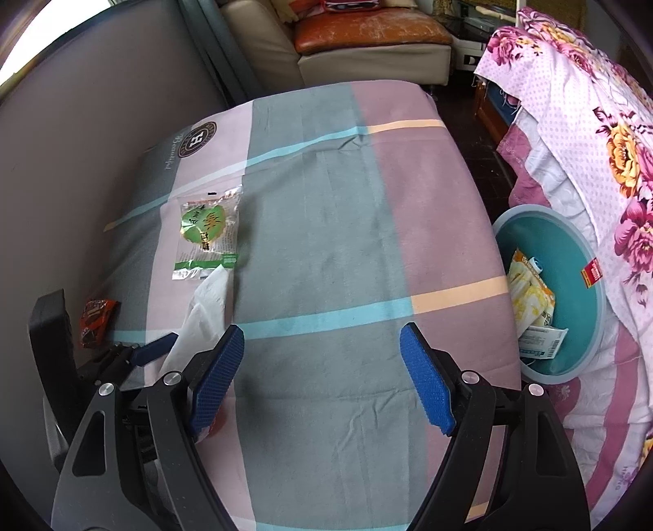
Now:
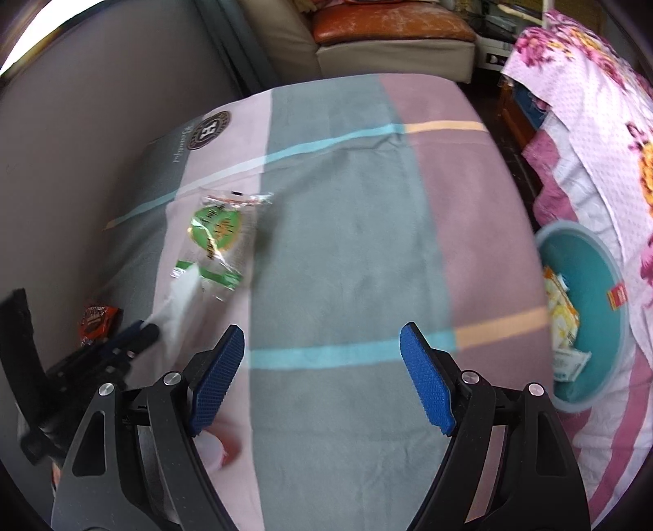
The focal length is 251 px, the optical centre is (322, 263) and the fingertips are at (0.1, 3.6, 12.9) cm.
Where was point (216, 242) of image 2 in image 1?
[208, 234]
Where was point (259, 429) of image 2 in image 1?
[242, 396]
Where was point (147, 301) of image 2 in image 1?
[143, 293]
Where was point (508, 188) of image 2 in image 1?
[462, 176]
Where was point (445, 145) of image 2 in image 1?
[403, 142]
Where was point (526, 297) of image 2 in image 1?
[480, 267]
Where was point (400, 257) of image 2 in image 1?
[360, 237]
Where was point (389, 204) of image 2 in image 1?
[352, 194]
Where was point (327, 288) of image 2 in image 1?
[298, 267]
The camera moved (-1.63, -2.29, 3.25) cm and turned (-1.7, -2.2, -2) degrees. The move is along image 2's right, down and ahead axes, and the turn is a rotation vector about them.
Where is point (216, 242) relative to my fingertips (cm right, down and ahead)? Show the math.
Same point in image 1: (208, 234)
Lens distortion: too large to triangulate
Depth by eye ≈ 19.2 cm
Right of the camera ≈ -8.7 cm
Down from the camera ≈ -1.7 cm
Offset = (right, down, depth) − fingertips = (-8.7, -1.7, 19.2) − (0.1, 3.6, 12.9) = (-8.8, -5.3, 6.3) cm
Between the fingers? no
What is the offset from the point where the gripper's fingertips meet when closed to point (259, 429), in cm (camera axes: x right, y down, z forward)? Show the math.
Same point in image 1: (242, 396)
Lens distortion: too large to triangulate
Depth by eye ≈ 16.2 cm
Right of the camera ≈ -5.0 cm
Down from the camera ≈ 13.0 cm
Offset = (right, down, depth) − fingertips = (-5.0, 13.0, 16.2) − (0.1, 3.6, 12.9) = (-5.1, 9.4, 3.3) cm
Between the fingers? no
